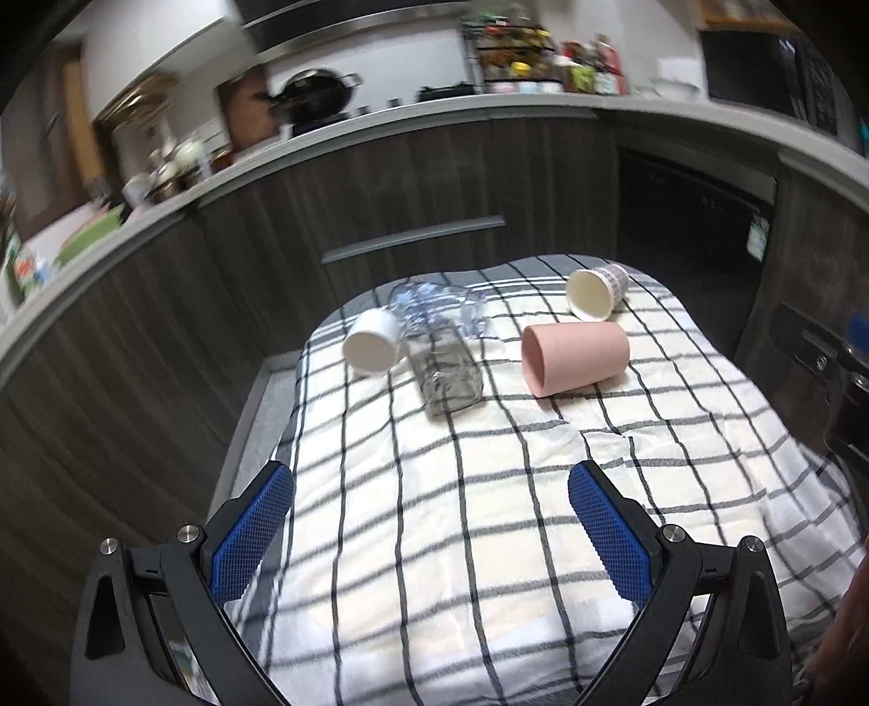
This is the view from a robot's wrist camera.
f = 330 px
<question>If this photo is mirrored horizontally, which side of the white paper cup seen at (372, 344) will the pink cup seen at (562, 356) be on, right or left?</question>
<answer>left</answer>
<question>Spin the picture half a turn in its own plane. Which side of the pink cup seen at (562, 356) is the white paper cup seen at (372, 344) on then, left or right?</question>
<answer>right</answer>
